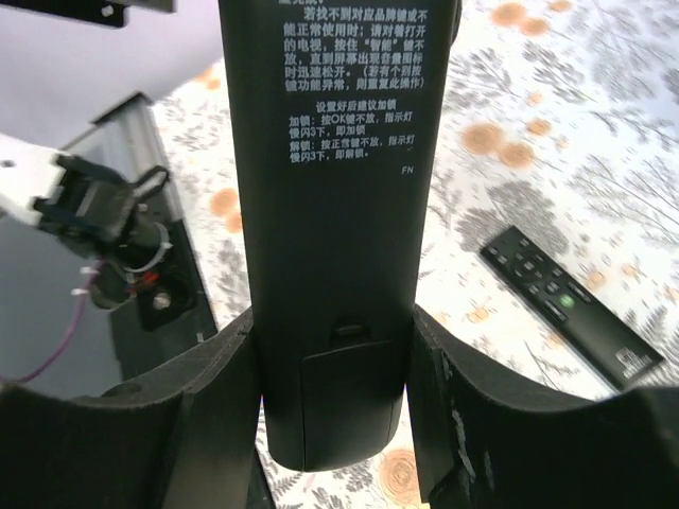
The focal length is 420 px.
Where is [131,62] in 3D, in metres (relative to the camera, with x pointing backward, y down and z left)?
(-0.615, -0.294, 0.312)

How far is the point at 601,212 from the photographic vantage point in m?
0.357

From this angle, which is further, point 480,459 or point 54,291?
point 54,291

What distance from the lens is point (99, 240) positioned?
0.395 meters

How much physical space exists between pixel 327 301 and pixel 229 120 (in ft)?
1.732

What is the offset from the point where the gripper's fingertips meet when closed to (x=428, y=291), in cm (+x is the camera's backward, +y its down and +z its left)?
(-22.9, 1.0, -8.1)

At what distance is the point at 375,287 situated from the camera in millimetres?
106

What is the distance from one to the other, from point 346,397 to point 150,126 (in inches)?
24.59

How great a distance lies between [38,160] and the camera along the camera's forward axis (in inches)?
14.31

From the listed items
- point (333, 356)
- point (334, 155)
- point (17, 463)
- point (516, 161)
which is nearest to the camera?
point (17, 463)

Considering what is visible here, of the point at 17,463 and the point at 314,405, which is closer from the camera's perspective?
the point at 17,463

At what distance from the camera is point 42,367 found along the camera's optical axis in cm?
49.1

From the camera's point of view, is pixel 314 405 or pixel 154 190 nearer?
pixel 314 405

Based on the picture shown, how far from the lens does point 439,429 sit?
8.9cm

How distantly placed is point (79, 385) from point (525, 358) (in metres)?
0.465

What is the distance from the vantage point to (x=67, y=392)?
0.465 m

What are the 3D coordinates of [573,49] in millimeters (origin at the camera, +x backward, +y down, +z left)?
(-436, -222, -247)

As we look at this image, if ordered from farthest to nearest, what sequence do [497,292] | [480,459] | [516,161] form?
1. [516,161]
2. [497,292]
3. [480,459]

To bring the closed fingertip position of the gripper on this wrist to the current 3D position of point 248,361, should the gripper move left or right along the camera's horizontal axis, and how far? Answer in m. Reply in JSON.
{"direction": "left", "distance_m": 0.022}

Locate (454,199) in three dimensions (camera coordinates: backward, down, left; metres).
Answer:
(-0.407, -0.058, -0.112)

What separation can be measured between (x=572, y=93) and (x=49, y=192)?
0.503 m

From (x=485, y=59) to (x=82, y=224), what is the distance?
1.485 feet

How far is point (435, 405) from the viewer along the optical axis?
92 millimetres

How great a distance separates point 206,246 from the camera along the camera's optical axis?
1.594 ft

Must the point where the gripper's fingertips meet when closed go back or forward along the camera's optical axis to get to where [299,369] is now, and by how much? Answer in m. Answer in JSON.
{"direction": "back", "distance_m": 0.039}

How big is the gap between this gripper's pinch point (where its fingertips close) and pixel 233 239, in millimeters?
352

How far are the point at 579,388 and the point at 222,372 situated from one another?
31.1 cm
